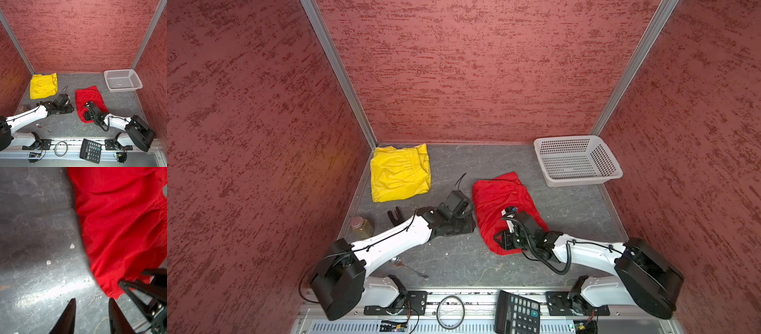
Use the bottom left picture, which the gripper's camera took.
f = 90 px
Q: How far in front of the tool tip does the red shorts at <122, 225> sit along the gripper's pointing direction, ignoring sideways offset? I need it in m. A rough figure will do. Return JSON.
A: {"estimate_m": 0.11}
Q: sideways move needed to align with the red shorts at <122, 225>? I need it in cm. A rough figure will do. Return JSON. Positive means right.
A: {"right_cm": 6}
